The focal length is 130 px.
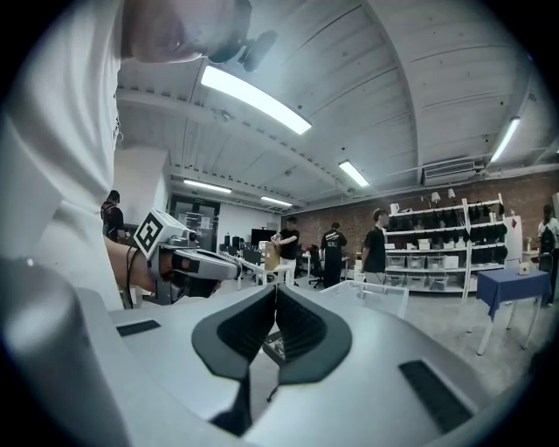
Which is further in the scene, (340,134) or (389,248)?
(389,248)

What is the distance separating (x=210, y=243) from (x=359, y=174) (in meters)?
5.32

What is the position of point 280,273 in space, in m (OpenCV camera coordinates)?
(0.016, 1.176, 2.825)

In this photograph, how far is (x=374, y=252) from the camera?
1533 mm

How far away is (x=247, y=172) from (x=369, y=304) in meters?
3.42

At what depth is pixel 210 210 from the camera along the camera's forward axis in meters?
4.95

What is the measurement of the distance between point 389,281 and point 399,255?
2.343 feet

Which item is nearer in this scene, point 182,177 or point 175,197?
point 182,177

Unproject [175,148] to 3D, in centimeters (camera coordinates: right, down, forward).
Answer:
(-211.9, -146.1, 205.0)

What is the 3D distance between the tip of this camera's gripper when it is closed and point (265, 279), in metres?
2.23

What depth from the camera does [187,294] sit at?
8.02 inches

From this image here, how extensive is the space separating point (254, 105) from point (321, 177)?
92.46 inches

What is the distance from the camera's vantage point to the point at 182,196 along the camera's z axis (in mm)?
4348

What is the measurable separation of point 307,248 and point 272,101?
15.729 feet

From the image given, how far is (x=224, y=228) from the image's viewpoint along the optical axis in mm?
5181

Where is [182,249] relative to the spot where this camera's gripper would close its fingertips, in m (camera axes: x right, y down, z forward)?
(-0.162, -0.004, 0.091)

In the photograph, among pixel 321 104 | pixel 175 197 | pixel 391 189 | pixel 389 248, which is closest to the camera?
pixel 321 104

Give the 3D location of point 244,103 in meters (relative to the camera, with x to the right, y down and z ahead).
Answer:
(-0.451, -1.516, 1.335)

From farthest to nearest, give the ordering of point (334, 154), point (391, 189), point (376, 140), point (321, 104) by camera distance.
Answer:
point (391, 189) → point (334, 154) → point (376, 140) → point (321, 104)

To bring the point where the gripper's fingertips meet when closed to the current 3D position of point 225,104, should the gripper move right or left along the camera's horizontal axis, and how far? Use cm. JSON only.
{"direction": "left", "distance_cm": 70.3}

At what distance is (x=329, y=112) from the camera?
4.654 ft

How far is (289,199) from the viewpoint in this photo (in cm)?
507.2

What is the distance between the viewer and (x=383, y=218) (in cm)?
160.5

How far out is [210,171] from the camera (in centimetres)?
310.2

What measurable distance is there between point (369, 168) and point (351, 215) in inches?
69.66

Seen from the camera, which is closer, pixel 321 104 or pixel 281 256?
pixel 321 104

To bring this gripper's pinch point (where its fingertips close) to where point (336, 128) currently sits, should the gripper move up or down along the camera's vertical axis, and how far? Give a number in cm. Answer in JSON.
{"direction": "up", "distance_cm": 147.8}
